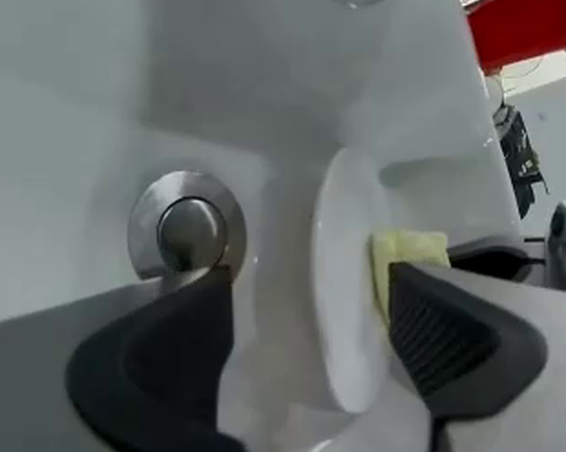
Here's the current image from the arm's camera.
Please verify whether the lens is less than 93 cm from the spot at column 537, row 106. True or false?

False

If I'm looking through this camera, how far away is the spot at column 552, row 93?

I'd say 205.3 cm.

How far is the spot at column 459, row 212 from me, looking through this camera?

It's roughly 22.7 cm from the lens.

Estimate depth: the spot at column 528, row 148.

191.4 cm or so.

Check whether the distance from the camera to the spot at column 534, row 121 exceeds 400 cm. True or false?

False

